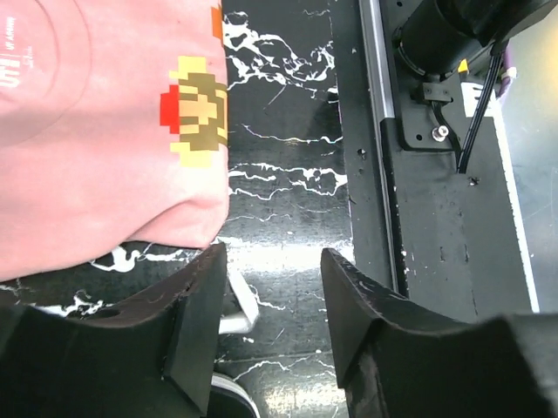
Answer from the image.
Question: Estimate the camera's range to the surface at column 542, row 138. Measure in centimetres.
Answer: 34.4 cm

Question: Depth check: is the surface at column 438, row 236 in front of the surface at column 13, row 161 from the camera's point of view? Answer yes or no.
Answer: no

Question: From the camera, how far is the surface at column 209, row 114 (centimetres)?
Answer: 25.7 cm

